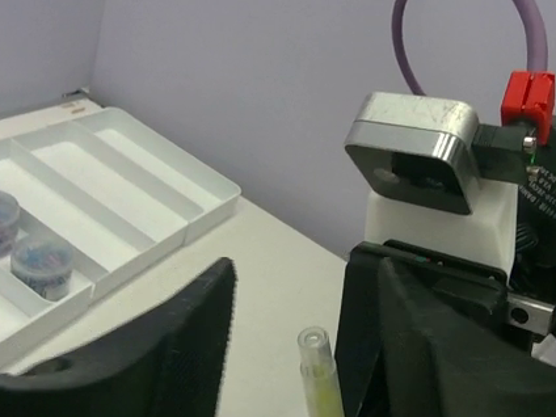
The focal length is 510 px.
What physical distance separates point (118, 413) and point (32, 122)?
866 millimetres

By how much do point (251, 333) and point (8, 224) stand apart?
294 millimetres

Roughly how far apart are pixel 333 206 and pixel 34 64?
53.4 cm

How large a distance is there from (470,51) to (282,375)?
18.90 inches

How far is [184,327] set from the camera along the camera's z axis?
0.096 m

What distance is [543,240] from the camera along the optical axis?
0.220 m

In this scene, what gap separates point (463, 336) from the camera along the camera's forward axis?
0.078 meters

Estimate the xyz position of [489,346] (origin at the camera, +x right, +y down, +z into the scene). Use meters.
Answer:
(0.031, 0.021, 0.073)

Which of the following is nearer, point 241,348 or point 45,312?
point 45,312

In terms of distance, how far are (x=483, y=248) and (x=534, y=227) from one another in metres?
0.065

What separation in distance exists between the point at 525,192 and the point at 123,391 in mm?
202

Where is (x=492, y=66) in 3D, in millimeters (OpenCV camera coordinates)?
(285, -190, 653)

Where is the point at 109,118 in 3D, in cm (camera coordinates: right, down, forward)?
(-27.5, -14.8, 87.0)

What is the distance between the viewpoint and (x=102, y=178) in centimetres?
77.1

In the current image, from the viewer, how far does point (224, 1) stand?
2.647ft

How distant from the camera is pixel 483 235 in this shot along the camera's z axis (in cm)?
17.2

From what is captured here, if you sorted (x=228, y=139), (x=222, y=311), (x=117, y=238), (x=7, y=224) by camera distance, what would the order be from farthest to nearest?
(x=228, y=139) → (x=117, y=238) → (x=7, y=224) → (x=222, y=311)

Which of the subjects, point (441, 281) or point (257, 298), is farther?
point (257, 298)

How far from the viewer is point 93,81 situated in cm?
99.8

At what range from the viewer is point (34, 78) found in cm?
87.2

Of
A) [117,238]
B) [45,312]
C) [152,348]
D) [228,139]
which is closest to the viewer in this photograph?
[152,348]

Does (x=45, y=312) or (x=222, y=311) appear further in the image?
(x=45, y=312)

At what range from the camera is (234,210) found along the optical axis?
0.822 m
